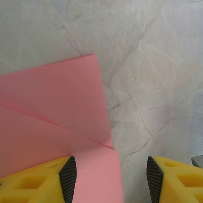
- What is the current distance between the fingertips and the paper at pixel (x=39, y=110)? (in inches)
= 1.9
